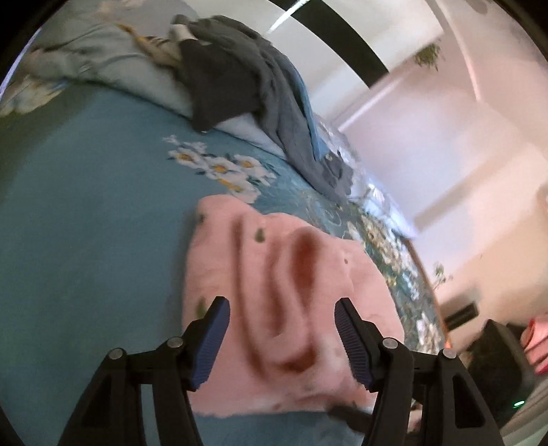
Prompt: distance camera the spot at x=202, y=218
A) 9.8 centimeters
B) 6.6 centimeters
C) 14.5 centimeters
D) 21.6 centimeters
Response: D

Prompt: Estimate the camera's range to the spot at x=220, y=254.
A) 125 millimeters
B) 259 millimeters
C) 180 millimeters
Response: C

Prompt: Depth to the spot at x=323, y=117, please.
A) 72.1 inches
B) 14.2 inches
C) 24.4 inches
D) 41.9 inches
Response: A

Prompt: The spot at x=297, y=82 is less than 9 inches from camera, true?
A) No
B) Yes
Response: A

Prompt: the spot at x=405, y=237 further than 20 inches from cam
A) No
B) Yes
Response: B

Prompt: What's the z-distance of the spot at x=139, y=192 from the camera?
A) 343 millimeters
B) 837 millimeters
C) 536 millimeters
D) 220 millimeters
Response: D

